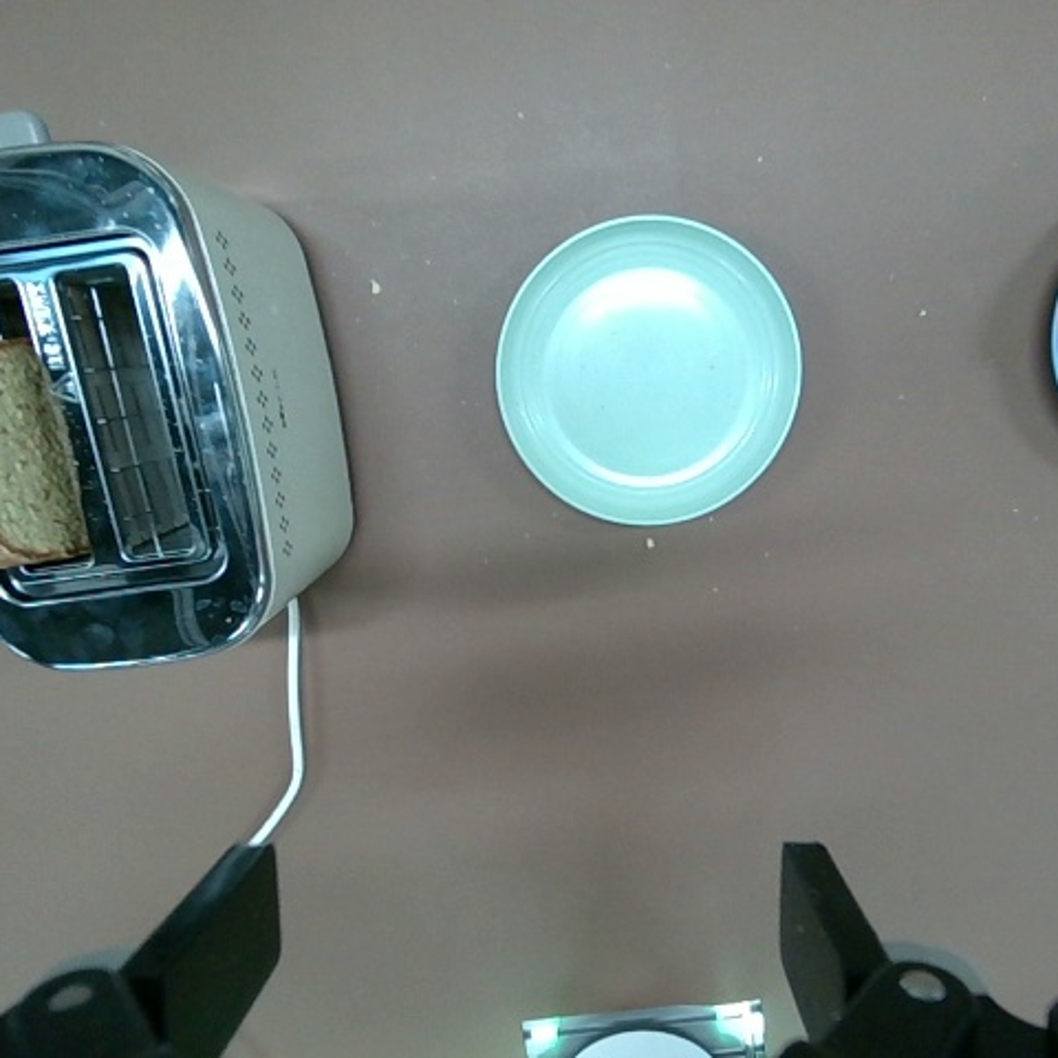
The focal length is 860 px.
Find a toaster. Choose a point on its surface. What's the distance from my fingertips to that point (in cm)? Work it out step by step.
Where the fingertips would meet: pixel (533, 861), depth ≈ 16.4 cm
Toaster: pixel (162, 296), depth ≈ 39.1 cm
Forward = object depth - fingertip depth = 39.1 - 16.4 = 22.7 cm
Right of the fingertips ≈ -18.6 cm
Down from the fingertips ≈ -17.4 cm
Distance = √(forward² + right² + down²) = √(22.7² + (-18.6)² + (-17.4)²) = 34.1 cm
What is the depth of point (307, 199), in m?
0.553
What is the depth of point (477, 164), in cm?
54.9
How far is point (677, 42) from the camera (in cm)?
53.3
